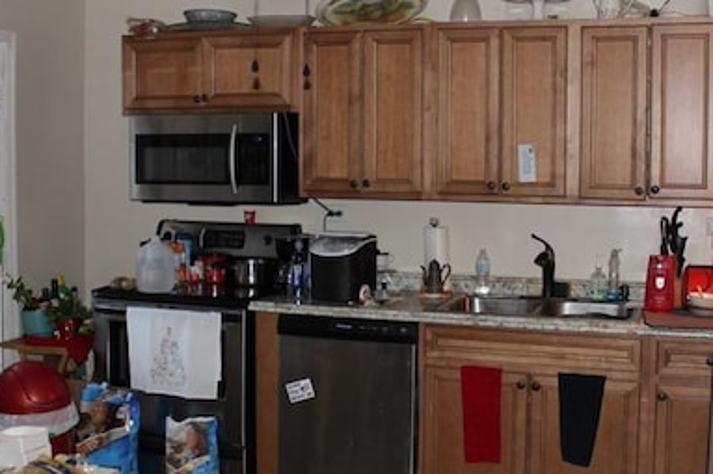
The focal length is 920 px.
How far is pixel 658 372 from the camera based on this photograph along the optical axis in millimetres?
3499

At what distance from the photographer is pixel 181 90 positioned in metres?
4.35

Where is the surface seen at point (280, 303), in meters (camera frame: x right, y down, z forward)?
(-0.32, 0.28, 3.95)

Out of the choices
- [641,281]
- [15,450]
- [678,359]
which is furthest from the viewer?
[641,281]

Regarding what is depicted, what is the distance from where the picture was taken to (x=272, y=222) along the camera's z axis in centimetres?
461

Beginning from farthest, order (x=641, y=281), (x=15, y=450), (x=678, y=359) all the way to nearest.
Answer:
(x=641, y=281)
(x=678, y=359)
(x=15, y=450)

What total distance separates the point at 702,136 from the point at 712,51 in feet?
1.13

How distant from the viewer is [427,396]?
377cm

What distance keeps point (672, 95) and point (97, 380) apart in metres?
2.80

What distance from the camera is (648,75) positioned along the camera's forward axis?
12.2 ft

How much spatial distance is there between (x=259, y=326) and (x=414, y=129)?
1080mm

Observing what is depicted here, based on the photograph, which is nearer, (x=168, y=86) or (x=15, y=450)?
(x=15, y=450)

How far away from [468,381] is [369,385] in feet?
1.33

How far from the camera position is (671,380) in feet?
11.4

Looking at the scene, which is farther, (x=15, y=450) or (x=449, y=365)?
(x=449, y=365)

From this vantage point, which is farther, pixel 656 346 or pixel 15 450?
pixel 656 346

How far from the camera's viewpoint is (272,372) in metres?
3.99

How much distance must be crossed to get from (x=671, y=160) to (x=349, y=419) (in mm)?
1687

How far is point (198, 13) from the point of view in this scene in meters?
4.25

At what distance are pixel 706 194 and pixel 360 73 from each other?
5.06 feet

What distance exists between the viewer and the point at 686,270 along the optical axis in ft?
12.6

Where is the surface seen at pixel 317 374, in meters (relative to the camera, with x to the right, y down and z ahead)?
(-0.16, 0.57, 3.87)

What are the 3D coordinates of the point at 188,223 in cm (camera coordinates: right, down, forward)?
(-85, -7, 471)
